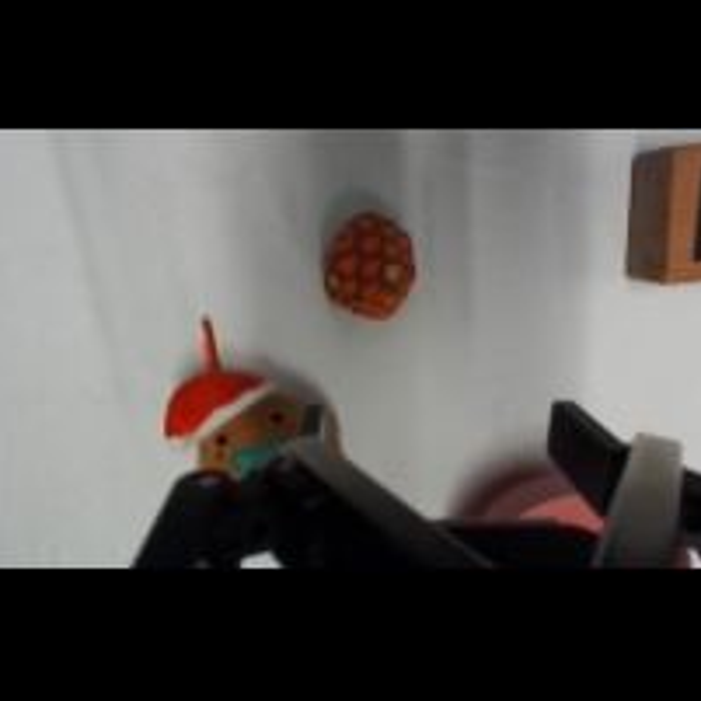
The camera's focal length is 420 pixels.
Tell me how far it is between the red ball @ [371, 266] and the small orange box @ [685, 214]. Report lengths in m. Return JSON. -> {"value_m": 0.212}
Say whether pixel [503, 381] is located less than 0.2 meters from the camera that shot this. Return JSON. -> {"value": false}
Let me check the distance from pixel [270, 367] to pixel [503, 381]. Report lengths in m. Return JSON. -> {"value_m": 0.187}
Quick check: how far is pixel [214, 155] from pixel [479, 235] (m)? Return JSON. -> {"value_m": 0.197}
